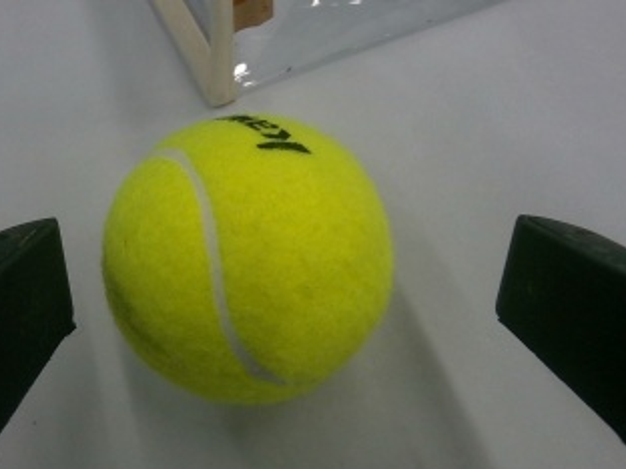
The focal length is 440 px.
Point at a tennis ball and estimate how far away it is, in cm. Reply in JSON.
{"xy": [249, 257], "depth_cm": 7.5}
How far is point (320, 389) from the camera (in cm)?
12.3
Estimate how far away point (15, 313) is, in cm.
7.1
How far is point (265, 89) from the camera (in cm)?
17.1
